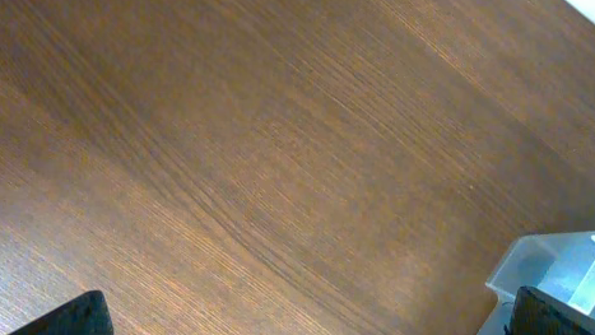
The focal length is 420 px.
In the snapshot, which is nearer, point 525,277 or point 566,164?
point 525,277

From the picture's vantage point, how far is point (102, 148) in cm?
38.3

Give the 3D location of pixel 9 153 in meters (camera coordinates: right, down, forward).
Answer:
(-0.255, -0.012, 0.376)

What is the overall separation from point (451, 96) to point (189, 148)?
0.265 metres

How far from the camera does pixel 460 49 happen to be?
1.386 ft

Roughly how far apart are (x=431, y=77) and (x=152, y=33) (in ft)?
0.910

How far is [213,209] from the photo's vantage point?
384 mm

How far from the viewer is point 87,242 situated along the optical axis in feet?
1.222

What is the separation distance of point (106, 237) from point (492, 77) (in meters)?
0.408

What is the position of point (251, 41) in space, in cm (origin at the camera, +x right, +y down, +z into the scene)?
(-4.4, -12.3, 40.5)

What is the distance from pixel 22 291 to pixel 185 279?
0.449 ft

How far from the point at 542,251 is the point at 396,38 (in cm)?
24.5

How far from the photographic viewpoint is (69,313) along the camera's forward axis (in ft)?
0.270

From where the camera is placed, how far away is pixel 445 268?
39.6 centimetres

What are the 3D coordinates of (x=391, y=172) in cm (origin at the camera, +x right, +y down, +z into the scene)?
(9.3, 0.5, 40.2)

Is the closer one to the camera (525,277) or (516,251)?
(525,277)

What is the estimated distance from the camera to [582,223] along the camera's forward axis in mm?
412

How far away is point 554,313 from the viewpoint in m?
0.077

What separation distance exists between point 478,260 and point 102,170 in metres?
0.366

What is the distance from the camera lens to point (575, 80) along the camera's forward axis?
429 millimetres
